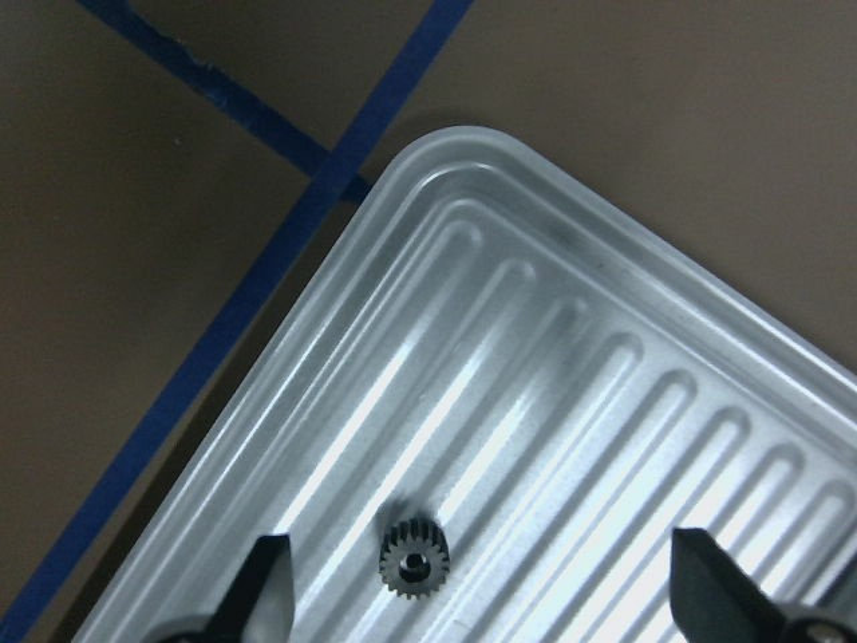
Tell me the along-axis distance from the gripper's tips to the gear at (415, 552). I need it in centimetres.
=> That'd be 2.3 centimetres.
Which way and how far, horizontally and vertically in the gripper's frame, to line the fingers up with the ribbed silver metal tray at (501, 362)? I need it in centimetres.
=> Go 1.0 centimetres right and 4.2 centimetres up.
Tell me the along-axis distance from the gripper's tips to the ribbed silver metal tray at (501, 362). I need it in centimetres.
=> That'd be 3.5 centimetres.
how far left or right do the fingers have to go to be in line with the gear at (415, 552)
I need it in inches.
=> 0.6 inches left, roughly.
